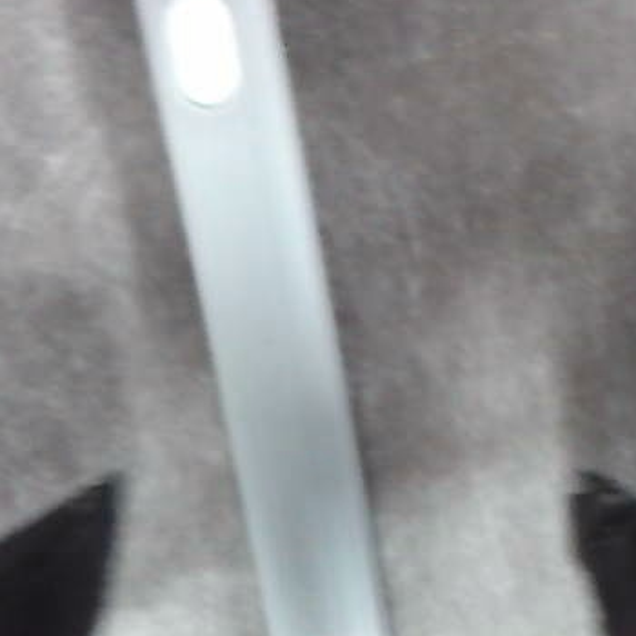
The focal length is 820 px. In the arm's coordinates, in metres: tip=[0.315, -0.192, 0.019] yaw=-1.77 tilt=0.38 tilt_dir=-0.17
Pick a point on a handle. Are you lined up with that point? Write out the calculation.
Handle: pixel (271, 373)
Where the gripper would land: (347, 502)
Offset right in the image ≈ -0.011 m
Offset up in the image ≈ 0.020 m
Image right, in the arm's axes = (cos(yaw), sin(yaw)) = (cos(-1.77), sin(-1.77)) = (-0.198, -0.980)
Image up, in the arm's axes = (-sin(yaw), cos(yaw)) = (0.980, -0.198)
Move = offset right × image right + offset up × image up = -0.011 × (-0.198, -0.980) + 0.020 × (0.980, -0.198) = (0.022, 0.007) m
Target = tip + move = (0.315, -0.192) + (0.022, 0.007) = (0.337, -0.185) m
Distance to move = √(0.022² + 0.007²) = 0.023 m
Lined up (within 0.02 m)? 0.023 ≥ 0.02, so no
